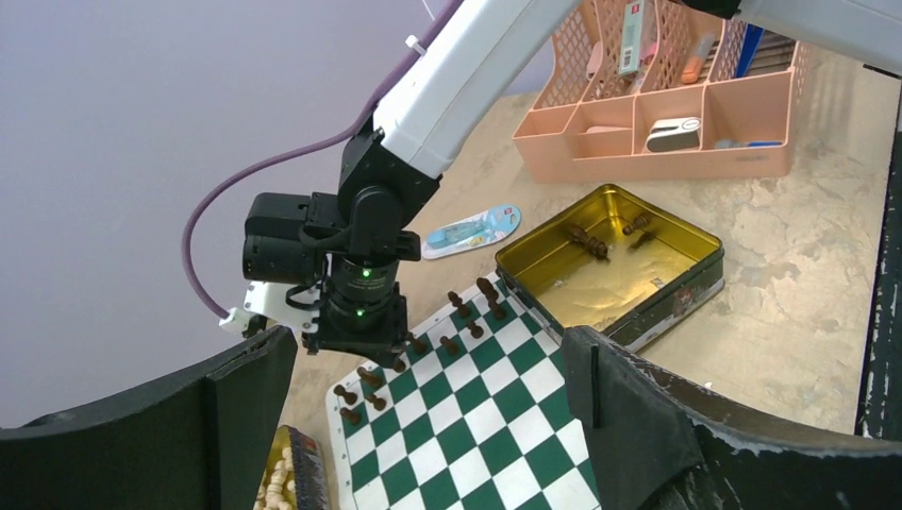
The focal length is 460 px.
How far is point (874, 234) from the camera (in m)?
0.409
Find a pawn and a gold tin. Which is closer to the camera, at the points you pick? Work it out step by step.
Pawn: pixel (339, 390), depth ≈ 57.3 cm
Gold tin: pixel (624, 291), depth ≈ 49.1 cm
Compare the depths: 49.1 < 57.3
Closer to the camera: gold tin
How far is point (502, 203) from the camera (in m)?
0.714
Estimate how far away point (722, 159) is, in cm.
51.6
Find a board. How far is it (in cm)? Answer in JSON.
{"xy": [471, 443], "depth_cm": 46.8}
